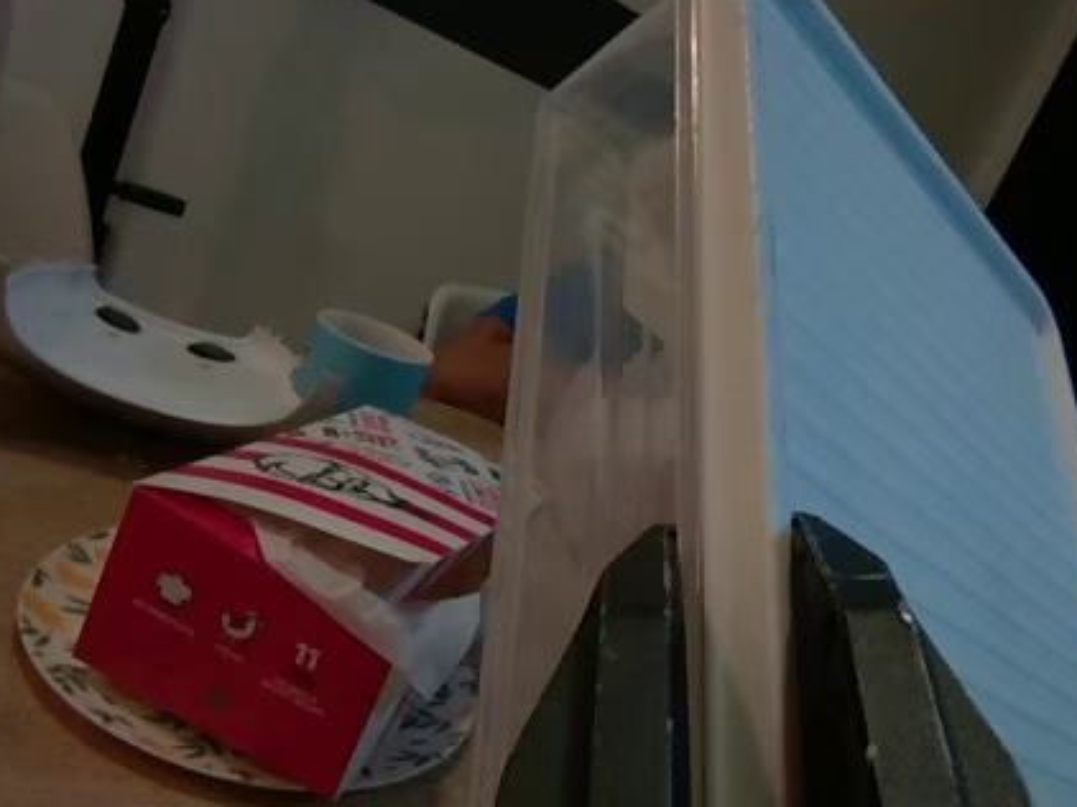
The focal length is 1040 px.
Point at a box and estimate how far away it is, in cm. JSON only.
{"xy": [230, 624], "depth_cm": 37.0}
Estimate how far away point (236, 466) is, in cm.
40.5
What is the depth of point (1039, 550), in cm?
21.6
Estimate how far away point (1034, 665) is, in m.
0.190
